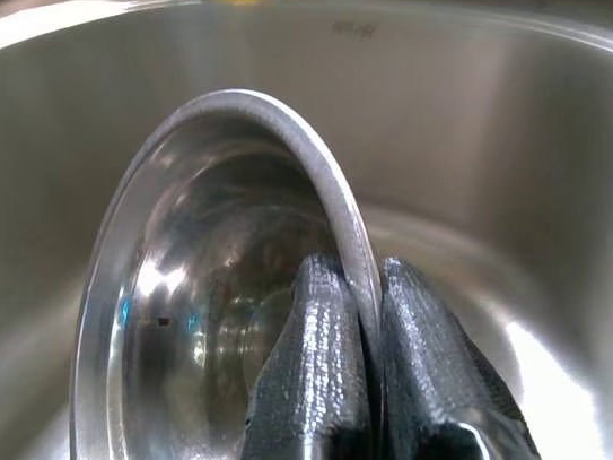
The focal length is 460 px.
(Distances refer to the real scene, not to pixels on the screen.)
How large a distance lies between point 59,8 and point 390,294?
37.4cm

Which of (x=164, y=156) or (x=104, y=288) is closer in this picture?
(x=164, y=156)

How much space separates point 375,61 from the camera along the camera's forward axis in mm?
317

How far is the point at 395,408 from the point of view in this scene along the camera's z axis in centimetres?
6.7

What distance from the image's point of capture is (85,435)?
6.48 inches

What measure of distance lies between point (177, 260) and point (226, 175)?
4.3 centimetres

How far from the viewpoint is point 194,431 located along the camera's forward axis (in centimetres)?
16.8

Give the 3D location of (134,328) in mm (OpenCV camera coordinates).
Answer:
(-67, 38, 178)

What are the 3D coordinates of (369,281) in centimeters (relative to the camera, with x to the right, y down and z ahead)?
(1.1, 0.9, 8.0)

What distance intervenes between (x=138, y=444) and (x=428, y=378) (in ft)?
0.473

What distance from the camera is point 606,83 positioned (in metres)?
0.241

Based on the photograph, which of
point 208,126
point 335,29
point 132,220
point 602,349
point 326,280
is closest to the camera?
point 326,280

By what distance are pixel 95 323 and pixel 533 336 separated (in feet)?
0.937

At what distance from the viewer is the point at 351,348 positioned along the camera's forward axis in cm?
6.8

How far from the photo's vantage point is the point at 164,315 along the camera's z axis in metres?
0.177

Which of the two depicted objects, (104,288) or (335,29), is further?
(335,29)

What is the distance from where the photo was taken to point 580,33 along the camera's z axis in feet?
0.844

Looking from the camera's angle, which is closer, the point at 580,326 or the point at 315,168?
the point at 315,168

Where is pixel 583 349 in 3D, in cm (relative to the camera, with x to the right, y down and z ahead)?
(17.7, 7.7, 28.5)

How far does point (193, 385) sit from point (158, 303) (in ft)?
0.112

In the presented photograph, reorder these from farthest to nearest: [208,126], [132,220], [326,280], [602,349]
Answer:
[602,349] > [132,220] > [208,126] > [326,280]

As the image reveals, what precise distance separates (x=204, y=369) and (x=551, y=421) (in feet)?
0.760

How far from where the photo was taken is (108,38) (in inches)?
13.16
